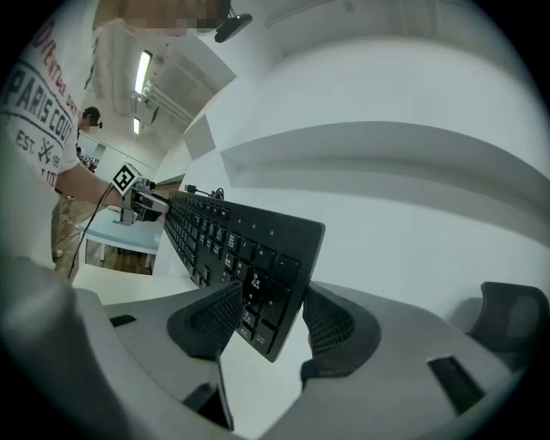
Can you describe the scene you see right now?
My two dark gripper jaws are closed around one end of a black keyboard, which is tilted up over a white surface. On the left, a person in a white T-shirt with printed lettering stands near another gripper-like device with a black-and-white square marker. The room has pale walls and bright ceiling lights, and part of a dark chair shows at the right.
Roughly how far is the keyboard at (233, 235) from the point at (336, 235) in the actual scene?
It's about 0.356m.
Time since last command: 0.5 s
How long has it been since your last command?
0.5 seconds
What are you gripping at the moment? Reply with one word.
Keyboard
